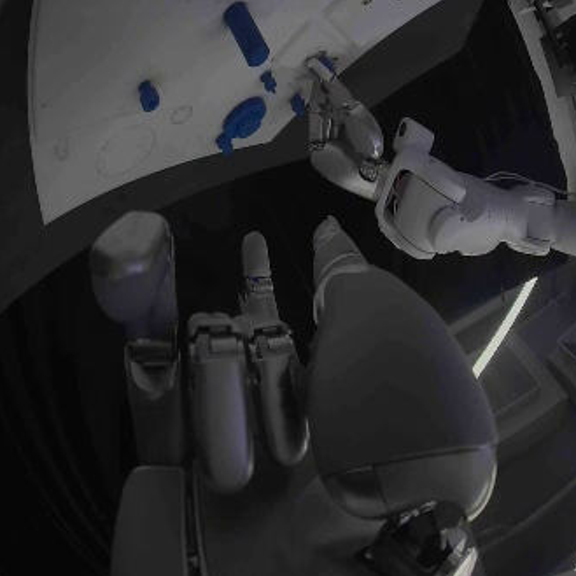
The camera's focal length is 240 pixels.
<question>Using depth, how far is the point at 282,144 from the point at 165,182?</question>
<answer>about 29.3 cm</answer>
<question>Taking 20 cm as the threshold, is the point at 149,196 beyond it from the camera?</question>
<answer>yes</answer>
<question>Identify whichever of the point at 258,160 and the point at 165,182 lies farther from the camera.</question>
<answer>the point at 258,160</answer>
